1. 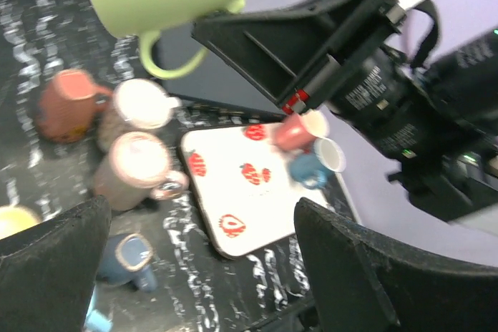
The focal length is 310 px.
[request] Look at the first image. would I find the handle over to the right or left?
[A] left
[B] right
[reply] A
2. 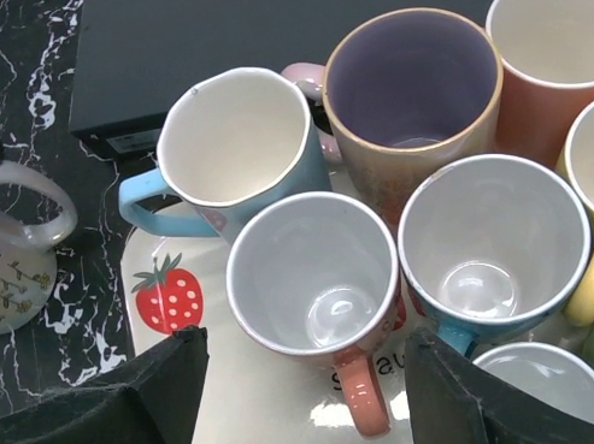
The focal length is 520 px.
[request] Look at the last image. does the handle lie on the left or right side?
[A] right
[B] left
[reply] B
